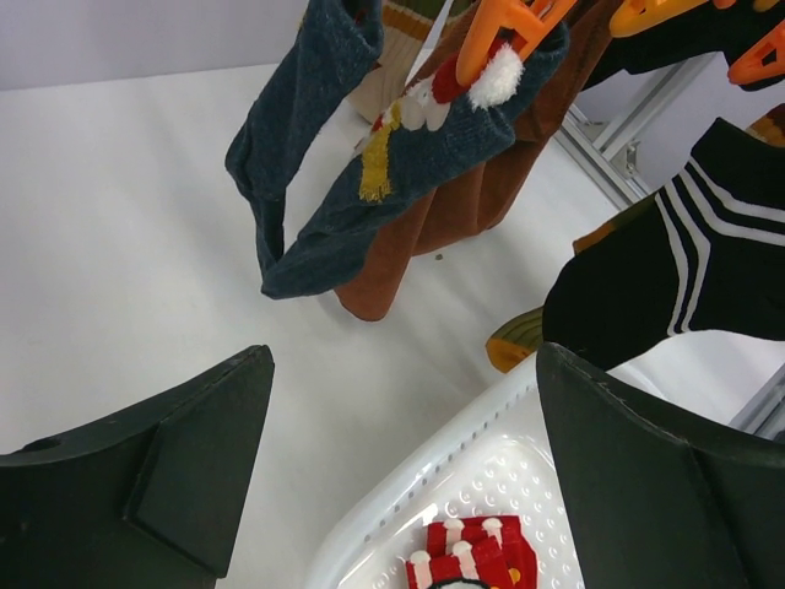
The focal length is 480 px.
How big is the gap between the gripper tips and the sock at (445, 128)?
8.0 centimeters
